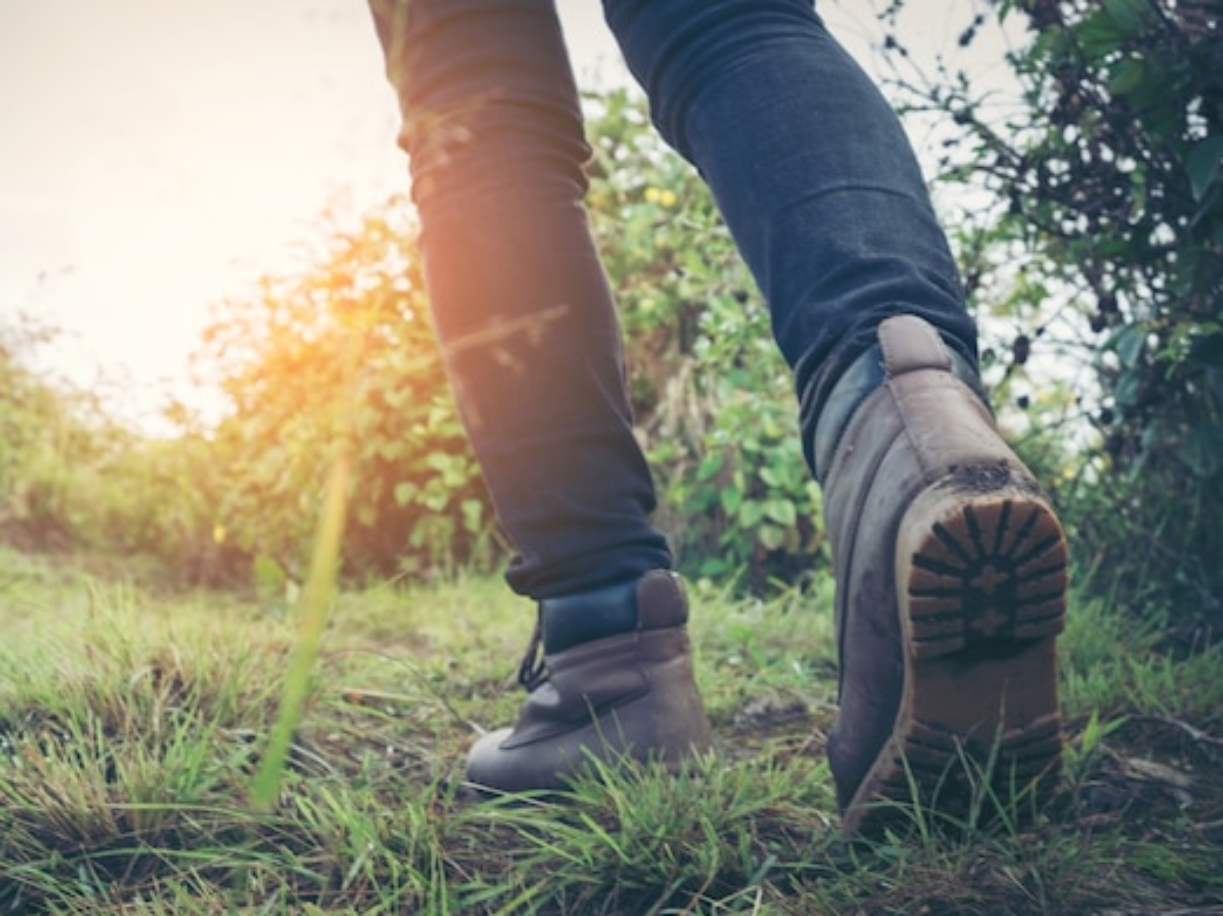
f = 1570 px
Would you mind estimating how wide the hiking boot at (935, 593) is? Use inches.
About 4.4 inches.

